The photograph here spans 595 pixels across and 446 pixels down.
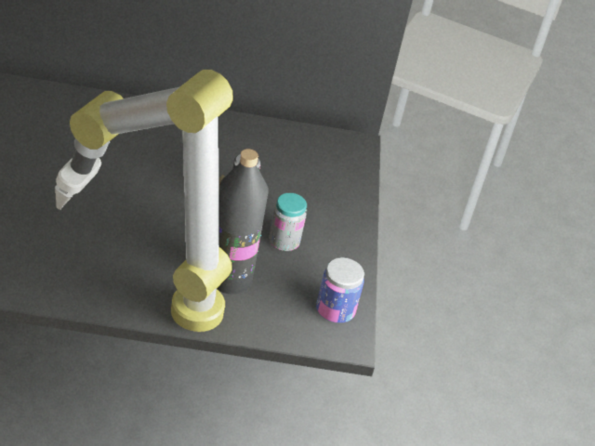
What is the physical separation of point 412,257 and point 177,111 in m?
1.831

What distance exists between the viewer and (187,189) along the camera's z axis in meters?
1.923

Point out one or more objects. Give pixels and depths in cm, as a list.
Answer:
- bottle (241, 220): 205.7 cm

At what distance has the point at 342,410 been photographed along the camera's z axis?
306.0cm

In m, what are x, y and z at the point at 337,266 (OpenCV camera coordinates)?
(0.075, 0.081, 2.131)

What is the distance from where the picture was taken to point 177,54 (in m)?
2.657

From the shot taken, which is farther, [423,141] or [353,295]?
[423,141]

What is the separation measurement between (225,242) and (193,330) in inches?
6.70

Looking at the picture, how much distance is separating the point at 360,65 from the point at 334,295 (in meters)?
0.725

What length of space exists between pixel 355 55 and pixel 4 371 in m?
1.239

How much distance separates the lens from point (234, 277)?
2.156 m

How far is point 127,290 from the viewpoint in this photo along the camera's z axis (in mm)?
2154

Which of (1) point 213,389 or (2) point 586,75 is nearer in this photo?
(1) point 213,389

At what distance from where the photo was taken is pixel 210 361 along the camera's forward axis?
311.4 cm

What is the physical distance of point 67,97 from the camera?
2.553 m

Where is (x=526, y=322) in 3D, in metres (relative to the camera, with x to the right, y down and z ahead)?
(0.682, 0.298, 3.407)

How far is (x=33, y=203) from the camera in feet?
7.505

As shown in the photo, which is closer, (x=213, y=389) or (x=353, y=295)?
(x=353, y=295)
